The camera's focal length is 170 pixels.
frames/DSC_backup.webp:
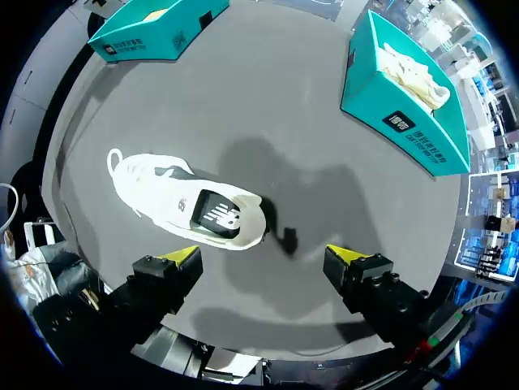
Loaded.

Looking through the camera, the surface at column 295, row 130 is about 299 mm away.
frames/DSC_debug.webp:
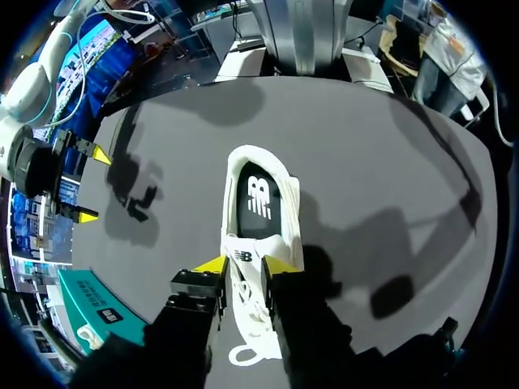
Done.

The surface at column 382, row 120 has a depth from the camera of 242 mm.
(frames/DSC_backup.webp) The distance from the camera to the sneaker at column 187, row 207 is 193 mm.
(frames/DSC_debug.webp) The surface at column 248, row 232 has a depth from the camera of 227 mm.
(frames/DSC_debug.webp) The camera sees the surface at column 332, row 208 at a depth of 237 mm.
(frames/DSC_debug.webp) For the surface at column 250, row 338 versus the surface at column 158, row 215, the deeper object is the surface at column 158, row 215.
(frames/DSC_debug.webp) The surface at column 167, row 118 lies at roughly 368 mm from the camera.
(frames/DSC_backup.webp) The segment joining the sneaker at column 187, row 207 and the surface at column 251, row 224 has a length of 80 mm.
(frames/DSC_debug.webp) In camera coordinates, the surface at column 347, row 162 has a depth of 245 mm.
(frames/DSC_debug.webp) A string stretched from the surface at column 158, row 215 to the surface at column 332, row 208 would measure 317 mm.
